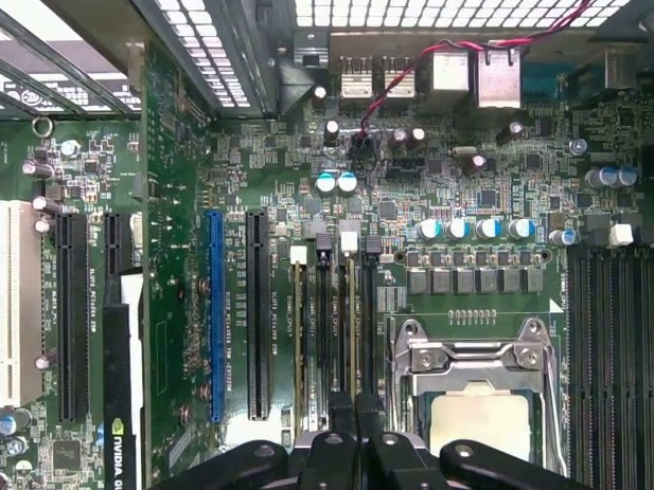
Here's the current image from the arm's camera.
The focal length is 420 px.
Prompt: Which is closest to the camera between the spot at (408, 257) and the spot at (200, 458)? Answer in JSON.
Response: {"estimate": "spot at (200, 458)"}

Prompt: In this picture, how far from the camera is the spot at (302, 286) in centimeters? Answer in JSON.
Response: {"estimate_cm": 18.5}

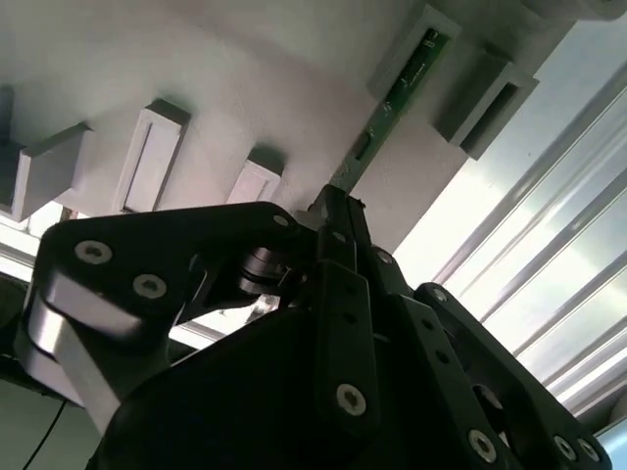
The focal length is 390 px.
Prompt: In this picture, how far from the camera is the spot at (549, 150) in centimeters? Answer in JSON.
Response: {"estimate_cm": 18.3}

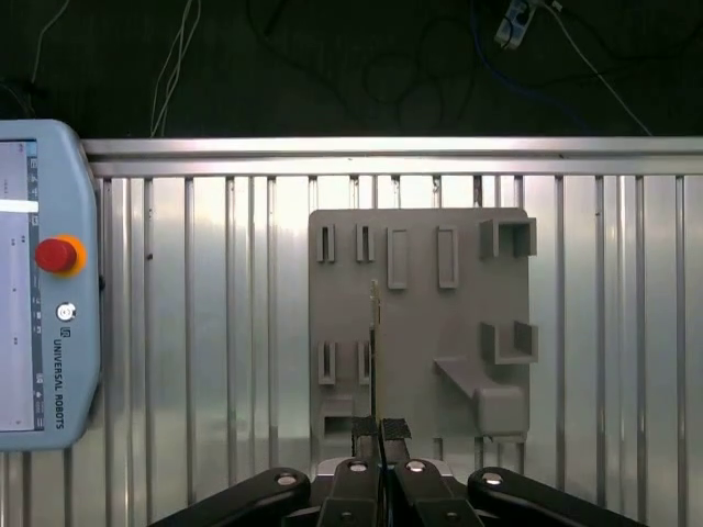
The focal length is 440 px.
Prompt: In this picture, how far from the camera is the spot at (67, 368) in centimeters? Answer in JSON.
Response: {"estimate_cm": 38.1}

